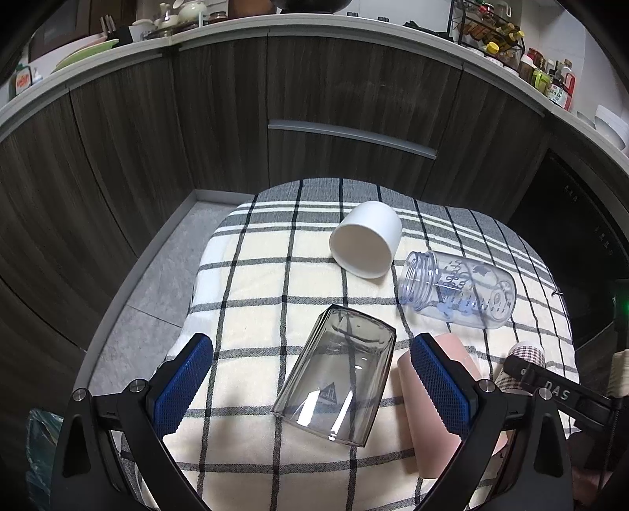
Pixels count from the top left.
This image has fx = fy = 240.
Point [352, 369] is 1.9 inches above the table.
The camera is 8.3 inches above the table.
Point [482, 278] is 2.5 inches above the table.
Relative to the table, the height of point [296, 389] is 2.0 inches.
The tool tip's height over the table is 3.4 inches.
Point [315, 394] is 2.0 inches above the table.
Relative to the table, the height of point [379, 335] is 1.9 inches.
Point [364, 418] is 2.0 inches above the table.
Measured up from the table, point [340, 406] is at 2.0 inches.
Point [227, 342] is 0.0 inches above the table.
